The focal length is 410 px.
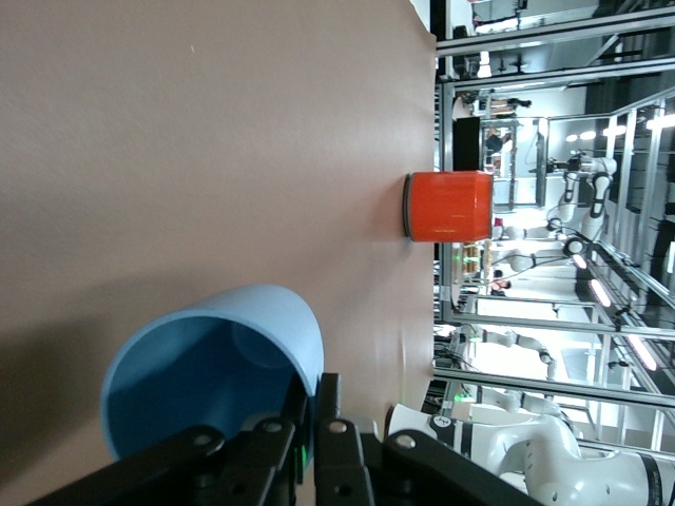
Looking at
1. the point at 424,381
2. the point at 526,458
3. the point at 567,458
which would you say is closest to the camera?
the point at 567,458

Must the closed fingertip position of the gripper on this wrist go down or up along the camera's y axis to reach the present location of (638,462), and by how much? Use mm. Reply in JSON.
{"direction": "down", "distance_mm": 320}

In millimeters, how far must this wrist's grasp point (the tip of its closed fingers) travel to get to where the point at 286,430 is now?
49

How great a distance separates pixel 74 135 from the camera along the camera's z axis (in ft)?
0.732

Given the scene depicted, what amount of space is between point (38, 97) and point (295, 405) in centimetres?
20.3

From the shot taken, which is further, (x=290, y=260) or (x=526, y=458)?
(x=526, y=458)

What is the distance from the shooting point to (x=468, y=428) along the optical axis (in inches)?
34.48

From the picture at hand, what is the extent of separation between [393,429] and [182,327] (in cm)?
80.7

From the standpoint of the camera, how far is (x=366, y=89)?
0.721 m

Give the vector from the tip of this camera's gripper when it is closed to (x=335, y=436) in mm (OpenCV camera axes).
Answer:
(9, -12, -50)

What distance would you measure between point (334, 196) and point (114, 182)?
368mm

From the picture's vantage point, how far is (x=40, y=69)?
206 millimetres

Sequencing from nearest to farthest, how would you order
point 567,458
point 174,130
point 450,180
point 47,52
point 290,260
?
1. point 47,52
2. point 174,130
3. point 290,260
4. point 567,458
5. point 450,180

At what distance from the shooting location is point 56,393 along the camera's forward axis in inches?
8.54

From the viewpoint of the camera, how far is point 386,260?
0.877 m

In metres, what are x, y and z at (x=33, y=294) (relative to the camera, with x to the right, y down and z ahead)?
(-0.156, 0.019, 0.205)

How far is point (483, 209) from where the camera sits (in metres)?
0.947

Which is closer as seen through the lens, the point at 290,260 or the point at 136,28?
the point at 136,28

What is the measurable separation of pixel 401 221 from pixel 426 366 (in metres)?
0.661

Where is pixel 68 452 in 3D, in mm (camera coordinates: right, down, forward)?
(-150, 108, 223)

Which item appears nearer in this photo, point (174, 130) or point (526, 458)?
point (174, 130)

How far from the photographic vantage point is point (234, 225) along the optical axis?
1.197 ft

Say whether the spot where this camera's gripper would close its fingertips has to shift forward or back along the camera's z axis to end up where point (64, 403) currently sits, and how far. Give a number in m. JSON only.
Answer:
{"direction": "forward", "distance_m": 0.057}

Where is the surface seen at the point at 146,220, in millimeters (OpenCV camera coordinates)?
(-130, -25, 271)

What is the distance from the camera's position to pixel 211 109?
332 mm

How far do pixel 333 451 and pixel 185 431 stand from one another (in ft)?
0.139

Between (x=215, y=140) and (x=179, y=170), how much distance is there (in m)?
0.051
